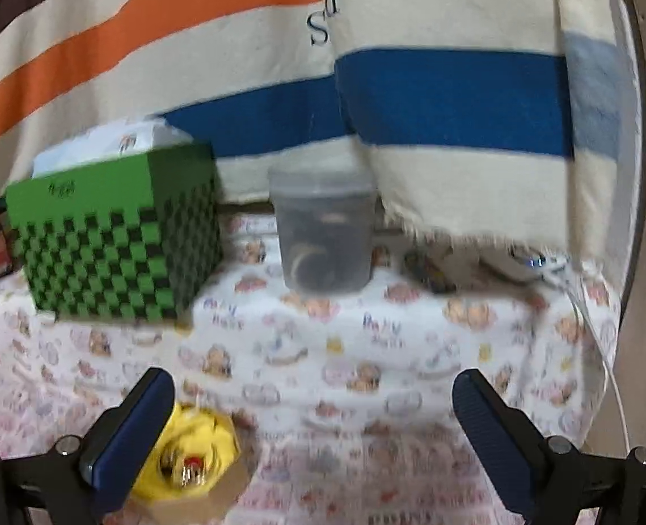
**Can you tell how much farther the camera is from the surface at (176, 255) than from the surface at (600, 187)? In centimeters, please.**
12.1 centimetres

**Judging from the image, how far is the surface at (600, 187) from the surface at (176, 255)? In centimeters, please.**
28.4 centimetres

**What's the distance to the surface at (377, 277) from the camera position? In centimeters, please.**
31.7 centimetres

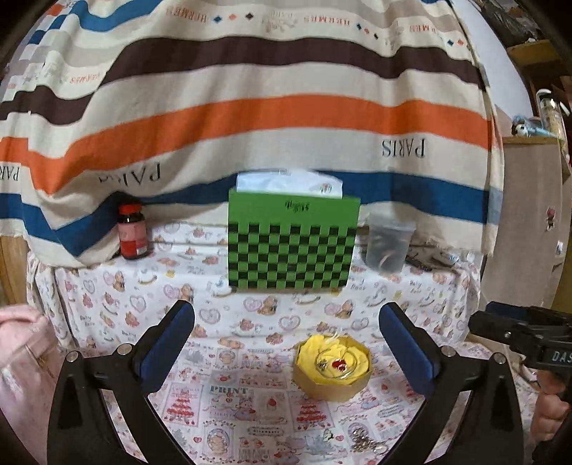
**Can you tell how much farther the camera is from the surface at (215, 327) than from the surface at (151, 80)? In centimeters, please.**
12.5 centimetres

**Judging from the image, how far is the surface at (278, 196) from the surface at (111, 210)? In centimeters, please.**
29.6 centimetres

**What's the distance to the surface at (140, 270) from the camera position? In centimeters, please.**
30.3 centimetres

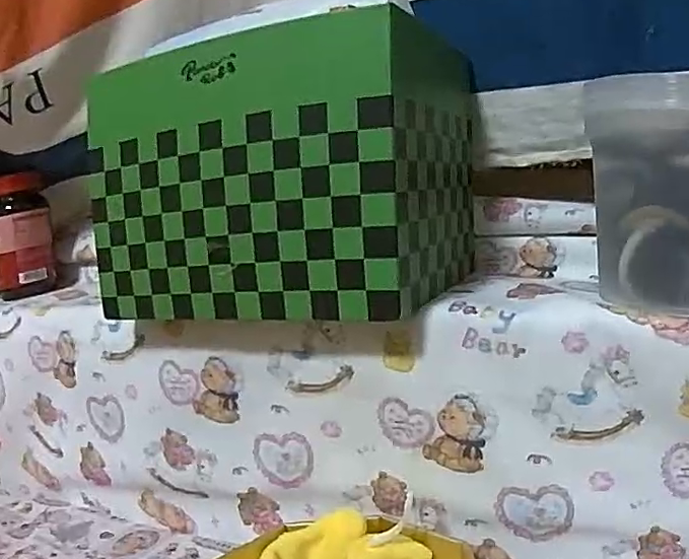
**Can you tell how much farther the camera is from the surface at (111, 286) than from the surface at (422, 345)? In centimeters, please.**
4.8 centimetres

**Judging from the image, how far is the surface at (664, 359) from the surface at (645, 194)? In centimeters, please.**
7.2 centimetres

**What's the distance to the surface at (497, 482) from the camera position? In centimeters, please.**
26.3 centimetres

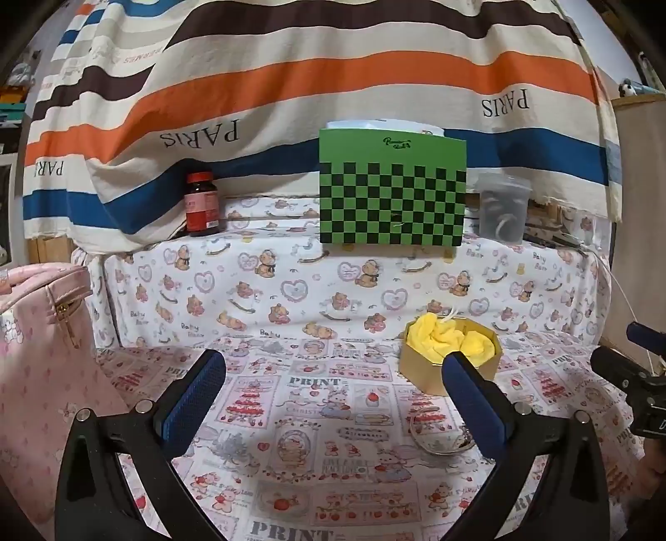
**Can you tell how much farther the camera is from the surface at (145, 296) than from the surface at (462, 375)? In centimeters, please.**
26.6 centimetres

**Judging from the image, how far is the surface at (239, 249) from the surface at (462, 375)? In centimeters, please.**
30.0 centimetres

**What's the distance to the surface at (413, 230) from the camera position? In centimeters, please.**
28.0 centimetres

